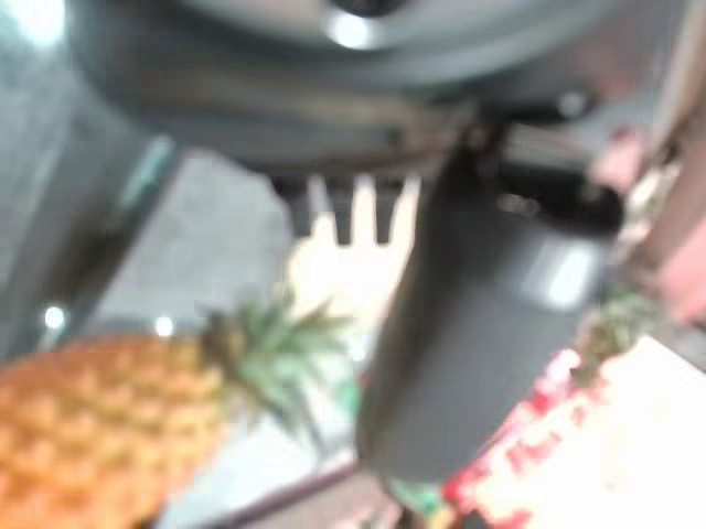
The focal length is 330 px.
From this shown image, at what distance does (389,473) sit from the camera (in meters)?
0.09

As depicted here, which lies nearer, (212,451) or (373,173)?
(373,173)

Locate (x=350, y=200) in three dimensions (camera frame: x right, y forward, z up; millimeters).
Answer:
(-8, 152, 36)

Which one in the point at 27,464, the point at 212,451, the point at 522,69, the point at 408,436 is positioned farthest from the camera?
the point at 212,451

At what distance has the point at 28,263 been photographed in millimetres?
166

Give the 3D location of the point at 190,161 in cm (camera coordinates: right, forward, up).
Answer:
(-9.6, 18.1, 6.3)

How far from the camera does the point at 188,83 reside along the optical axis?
0.05 meters

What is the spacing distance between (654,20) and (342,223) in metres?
0.14

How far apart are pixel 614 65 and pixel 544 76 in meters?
0.01

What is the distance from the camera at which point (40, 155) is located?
145 millimetres

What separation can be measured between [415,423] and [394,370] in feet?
0.04

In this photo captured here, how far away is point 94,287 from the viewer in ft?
0.65

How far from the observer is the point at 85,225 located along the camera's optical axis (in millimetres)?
169

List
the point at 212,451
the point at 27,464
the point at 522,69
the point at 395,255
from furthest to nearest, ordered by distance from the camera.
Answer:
the point at 395,255 > the point at 212,451 > the point at 27,464 > the point at 522,69

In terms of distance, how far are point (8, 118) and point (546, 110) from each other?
19.4 centimetres

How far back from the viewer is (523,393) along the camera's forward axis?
0.06 metres

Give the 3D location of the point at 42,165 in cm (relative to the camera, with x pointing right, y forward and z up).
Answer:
(-14.5, 14.7, 5.0)

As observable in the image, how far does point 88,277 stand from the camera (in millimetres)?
191

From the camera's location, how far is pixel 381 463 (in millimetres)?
83

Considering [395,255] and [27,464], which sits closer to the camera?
[27,464]

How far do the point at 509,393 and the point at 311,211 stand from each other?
0.12 m

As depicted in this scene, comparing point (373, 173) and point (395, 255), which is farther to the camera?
point (395, 255)

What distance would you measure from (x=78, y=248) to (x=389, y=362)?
193 mm
